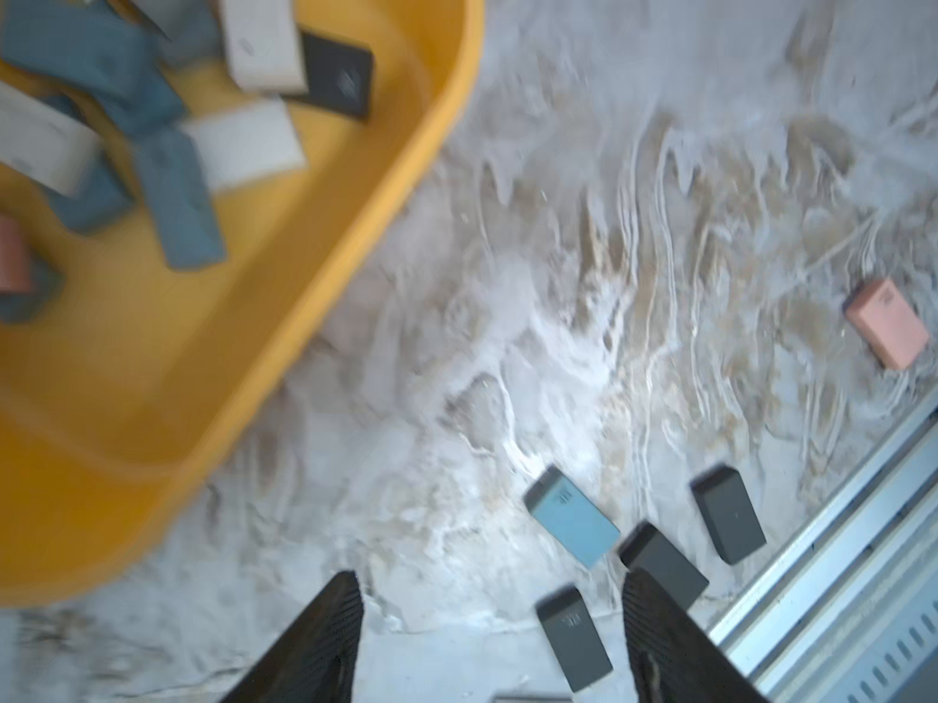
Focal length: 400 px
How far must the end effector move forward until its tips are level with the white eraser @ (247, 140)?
0.118 m
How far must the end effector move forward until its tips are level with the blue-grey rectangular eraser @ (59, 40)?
0.111 m
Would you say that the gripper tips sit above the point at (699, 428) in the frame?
no
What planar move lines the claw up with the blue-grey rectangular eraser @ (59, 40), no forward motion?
left 0.152 m and up 0.121 m
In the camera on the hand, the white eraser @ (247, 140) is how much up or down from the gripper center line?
up 0.092 m
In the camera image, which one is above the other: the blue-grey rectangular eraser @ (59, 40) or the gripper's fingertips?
the blue-grey rectangular eraser @ (59, 40)
